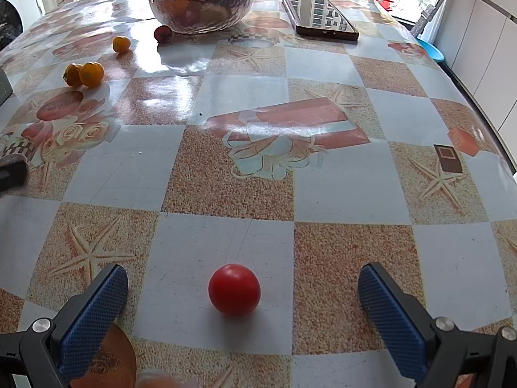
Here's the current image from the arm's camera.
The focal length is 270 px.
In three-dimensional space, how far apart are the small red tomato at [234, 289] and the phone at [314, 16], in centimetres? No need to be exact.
32
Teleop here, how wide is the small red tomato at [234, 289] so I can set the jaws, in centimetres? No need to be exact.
2
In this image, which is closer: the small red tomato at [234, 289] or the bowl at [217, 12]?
small red tomato
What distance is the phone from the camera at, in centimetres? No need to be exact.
28
